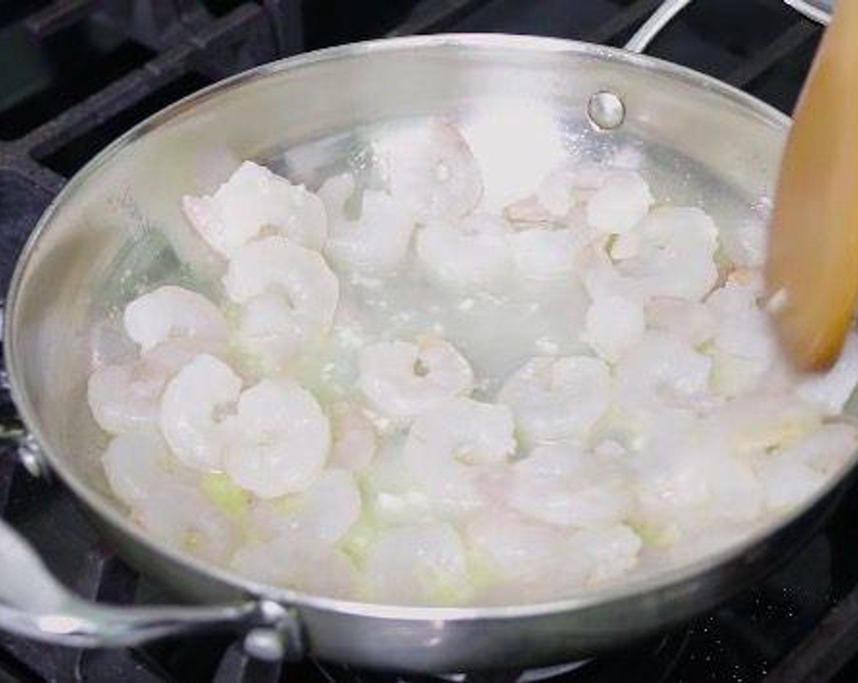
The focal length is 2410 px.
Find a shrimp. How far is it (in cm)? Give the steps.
Location: (256, 211)
Edge pixels: (184, 208), (324, 211)
Size in pixels = sqrt((324 - 184)^2 + (211 - 208)^2) = 140 px
Physical size ≈ 5.0 cm
Distance = focal length * physical size / size in pixels = 2410 * 5.0 / 140 = 86.1 cm
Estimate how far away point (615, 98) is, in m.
0.887
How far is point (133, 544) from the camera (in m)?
0.693
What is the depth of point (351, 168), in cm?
90.3
